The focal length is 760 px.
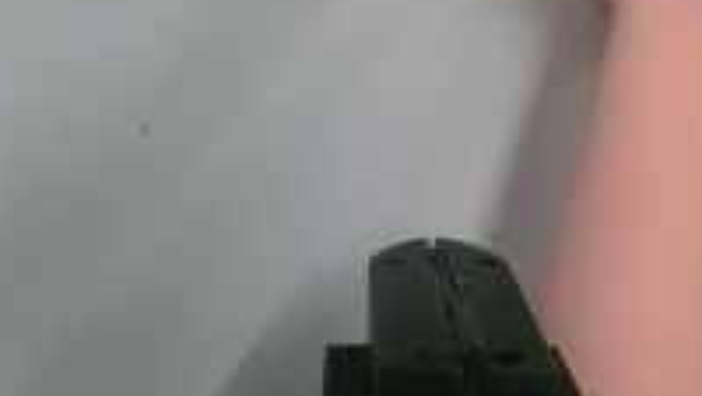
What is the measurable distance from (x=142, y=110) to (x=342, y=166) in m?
0.038

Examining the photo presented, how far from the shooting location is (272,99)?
0.145 m

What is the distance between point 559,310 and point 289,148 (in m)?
0.060

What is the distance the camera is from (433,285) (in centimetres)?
9.2

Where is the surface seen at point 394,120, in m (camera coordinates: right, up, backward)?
(0.008, 0.014, -0.145)

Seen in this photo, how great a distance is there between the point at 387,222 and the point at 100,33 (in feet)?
0.219

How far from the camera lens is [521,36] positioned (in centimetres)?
15.7

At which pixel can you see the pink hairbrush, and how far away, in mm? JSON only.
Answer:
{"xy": [647, 187], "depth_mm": 110}

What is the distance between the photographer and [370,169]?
0.457ft

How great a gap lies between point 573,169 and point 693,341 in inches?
1.71

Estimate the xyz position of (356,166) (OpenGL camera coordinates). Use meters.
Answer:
(0.001, 0.006, -0.139)

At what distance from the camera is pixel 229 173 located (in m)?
0.137

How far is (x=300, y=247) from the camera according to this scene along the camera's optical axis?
131mm

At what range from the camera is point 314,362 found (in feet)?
0.397

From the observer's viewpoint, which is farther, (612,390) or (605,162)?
(605,162)

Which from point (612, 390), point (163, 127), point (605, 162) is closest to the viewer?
point (612, 390)

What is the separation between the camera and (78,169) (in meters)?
0.135

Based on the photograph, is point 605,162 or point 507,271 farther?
point 605,162
